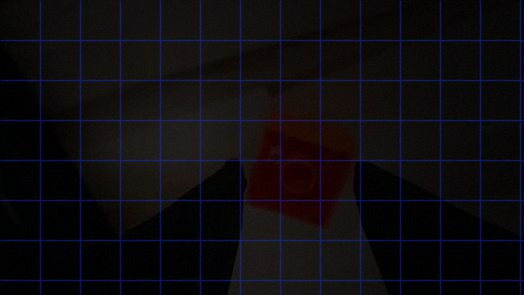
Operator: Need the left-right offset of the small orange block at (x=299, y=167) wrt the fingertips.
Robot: Left by 0.2 cm.
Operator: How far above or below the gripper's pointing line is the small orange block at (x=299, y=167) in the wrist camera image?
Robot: Up by 0.7 cm.
